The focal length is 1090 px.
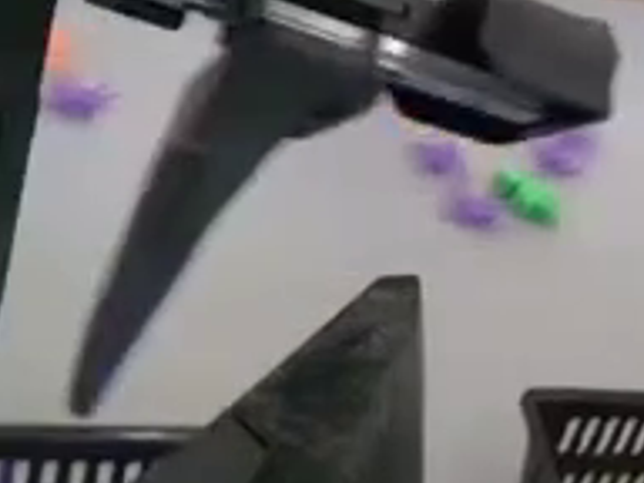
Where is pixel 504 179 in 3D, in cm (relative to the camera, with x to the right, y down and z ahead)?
(8.6, -2.9, 50.3)

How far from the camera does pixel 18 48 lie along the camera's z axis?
0.186 m

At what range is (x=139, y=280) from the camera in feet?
0.678

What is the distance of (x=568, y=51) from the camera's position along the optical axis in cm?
20.9

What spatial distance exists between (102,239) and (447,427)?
14.7cm

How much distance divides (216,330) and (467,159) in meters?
0.171

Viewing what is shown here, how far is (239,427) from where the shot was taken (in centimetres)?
7.4

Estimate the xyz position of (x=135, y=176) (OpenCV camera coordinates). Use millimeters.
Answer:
(-74, -27, 453)

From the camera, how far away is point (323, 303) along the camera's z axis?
1.400ft

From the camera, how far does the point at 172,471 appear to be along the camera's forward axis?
6.9cm

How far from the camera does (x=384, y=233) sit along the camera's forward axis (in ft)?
1.523

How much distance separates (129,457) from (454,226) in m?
0.218

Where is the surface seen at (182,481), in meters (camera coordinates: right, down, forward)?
(-0.008, 0.014, 0.068)

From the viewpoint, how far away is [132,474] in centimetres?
30.1

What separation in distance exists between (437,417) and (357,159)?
0.473 feet

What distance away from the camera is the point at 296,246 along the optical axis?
44.5 cm
